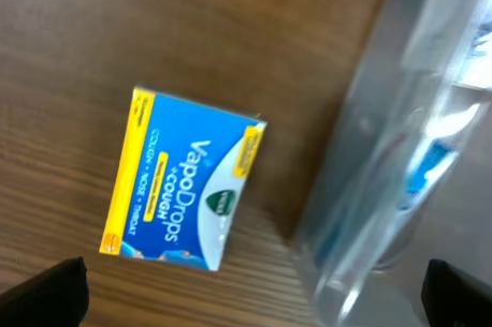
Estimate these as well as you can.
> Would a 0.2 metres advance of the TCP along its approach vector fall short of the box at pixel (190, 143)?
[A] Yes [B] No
[B]
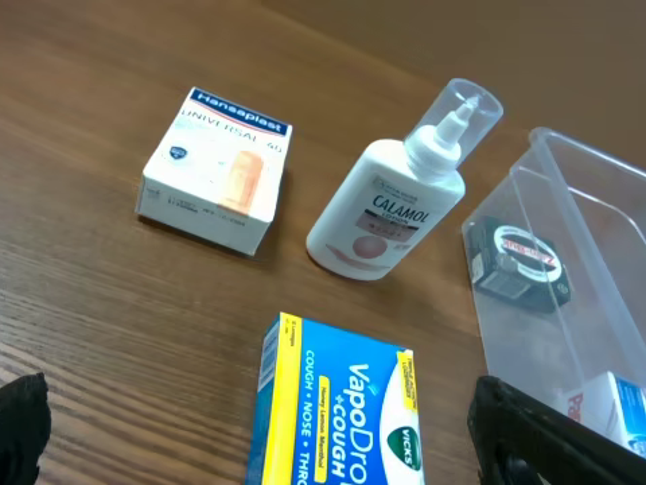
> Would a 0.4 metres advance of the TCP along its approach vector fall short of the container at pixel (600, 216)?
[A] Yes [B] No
[B]
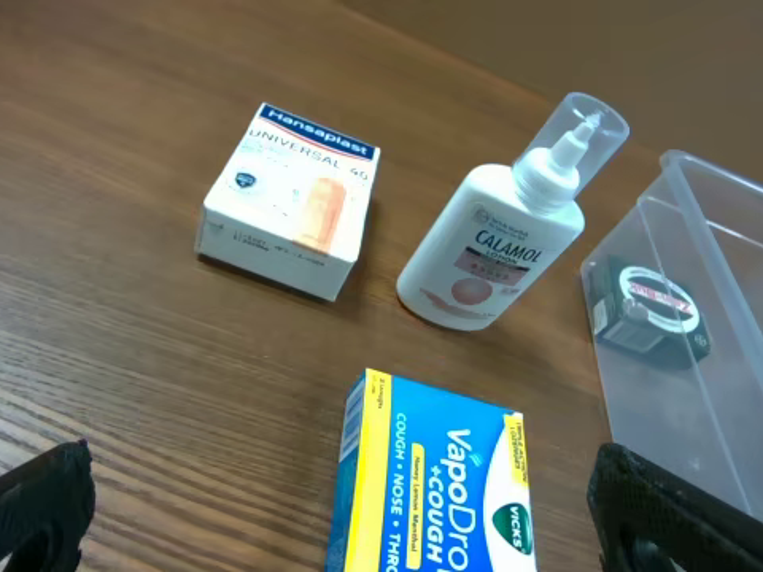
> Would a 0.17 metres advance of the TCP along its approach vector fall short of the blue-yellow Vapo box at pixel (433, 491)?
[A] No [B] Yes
[A]
